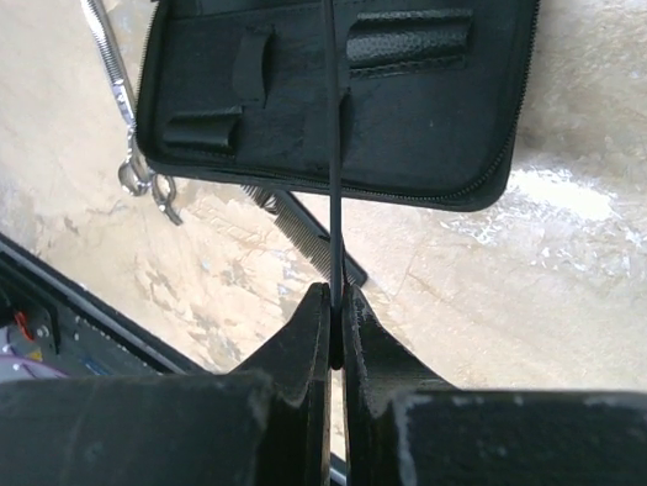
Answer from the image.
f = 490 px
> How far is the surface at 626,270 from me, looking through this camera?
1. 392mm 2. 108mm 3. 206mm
3
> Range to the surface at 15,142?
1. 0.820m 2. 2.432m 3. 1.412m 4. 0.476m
4
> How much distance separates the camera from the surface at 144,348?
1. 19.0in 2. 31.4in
1
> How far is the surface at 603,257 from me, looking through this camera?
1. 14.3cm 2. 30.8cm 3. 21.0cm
3
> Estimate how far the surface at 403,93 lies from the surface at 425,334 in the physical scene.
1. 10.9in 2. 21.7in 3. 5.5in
3
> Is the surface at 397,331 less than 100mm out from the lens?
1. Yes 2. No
2
